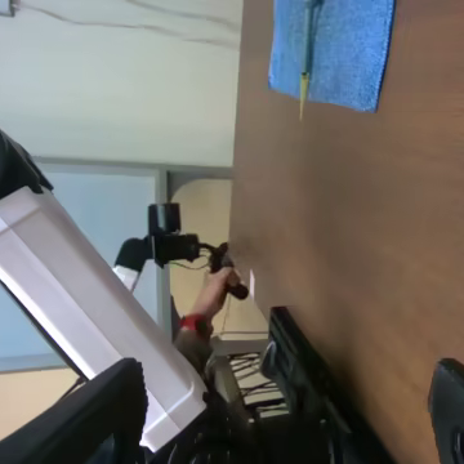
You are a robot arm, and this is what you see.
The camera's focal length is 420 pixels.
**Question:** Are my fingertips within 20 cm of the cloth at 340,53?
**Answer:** No.

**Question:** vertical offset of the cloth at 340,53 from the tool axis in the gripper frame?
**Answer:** Up by 3.7 cm.

